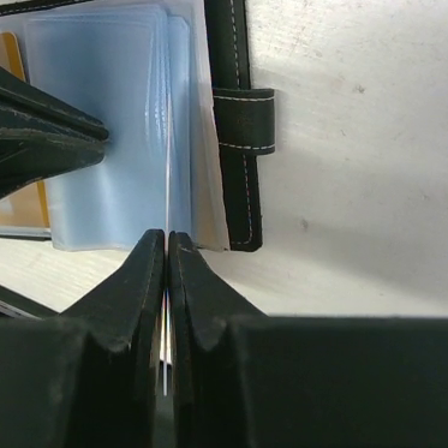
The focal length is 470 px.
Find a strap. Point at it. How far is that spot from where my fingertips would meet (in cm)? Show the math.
Where the fingertips would meet: pixel (165, 240), depth ≈ 14.9 cm
Strap: pixel (244, 124), depth ≈ 15.6 cm
Ahead = object depth - fingertip depth = 15.6 - 14.9 = 0.7 cm
Right of the fingertips ≈ 2.6 cm
Down from the fingertips ≈ -3.7 cm
Total distance = √(ahead² + right² + down²) = √(0.7² + 2.6² + (-3.7)²) = 4.6 cm
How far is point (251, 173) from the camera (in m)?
0.174
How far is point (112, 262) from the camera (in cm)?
21.6
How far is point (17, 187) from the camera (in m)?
0.171
